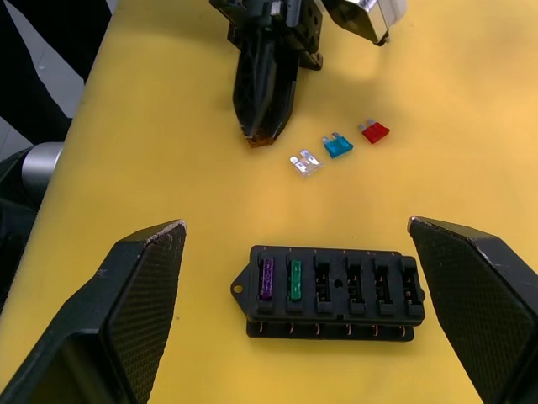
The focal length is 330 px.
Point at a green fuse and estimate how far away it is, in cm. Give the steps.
Location: (296, 264)
Opposite edges: (295, 300), (296, 261)
Apparent span = √((296 − 295)² + (300 − 261)²) = 39 px
Actual span ≈ 1.9 cm
Depth = focal length × actual span / apparent span = 330 × 1.9 / 39 = 16.1 cm
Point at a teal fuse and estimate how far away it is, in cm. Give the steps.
Location: (337, 146)
Opposite edges: (326, 149), (346, 139)
Apparent span = √((346 − 326)² + (149 − 139)²) = 22 px
Actual span ≈ 1.7 cm
Depth = focal length × actual span / apparent span = 330 × 1.7 / 22 = 25.5 cm
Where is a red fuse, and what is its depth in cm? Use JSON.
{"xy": [374, 132], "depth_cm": 24.6}
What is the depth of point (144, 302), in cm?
7.0
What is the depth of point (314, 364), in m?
0.175
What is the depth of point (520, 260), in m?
0.068
